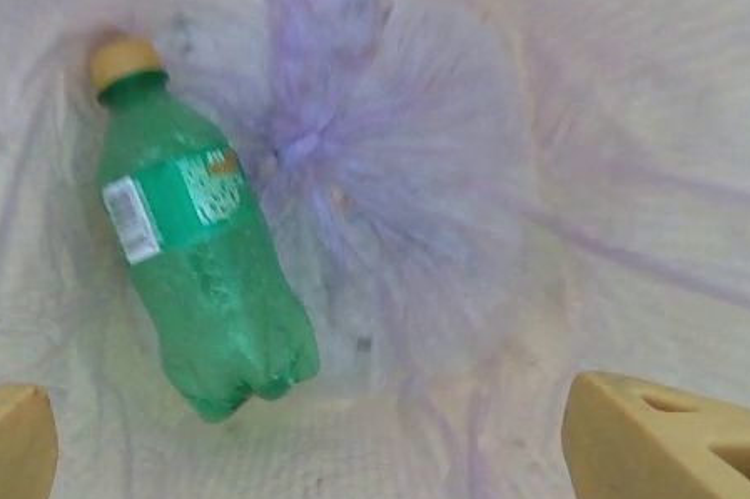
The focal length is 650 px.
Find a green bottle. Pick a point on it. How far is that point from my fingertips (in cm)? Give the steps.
Where the fingertips would meet: at (302, 405), depth ≈ 9.4 cm
Green bottle: at (234, 331), depth ≈ 25.6 cm
Forward = object depth − fingertip depth = 25.6 − 9.4 = 16.2 cm
Right of the fingertips ≈ -2.5 cm
Down from the fingertips ≈ 3.0 cm
Distance = √(forward² + right² + down²) = √(16.2² + (-2.5)² + 3.0²) = 16.7 cm
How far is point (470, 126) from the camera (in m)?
0.294
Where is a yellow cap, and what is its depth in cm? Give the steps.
Location: (124, 55)
Edge pixels: (89, 69), (152, 46)
Apparent size = √((152 − 89)² + (69 − 46)²) = 67 px
Physical size ≈ 2.8 cm
Depth = focal length × physical size / apparent size = 650 × 2.8 / 67 = 27.2 cm
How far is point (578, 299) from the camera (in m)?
0.266
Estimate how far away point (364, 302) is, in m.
0.303
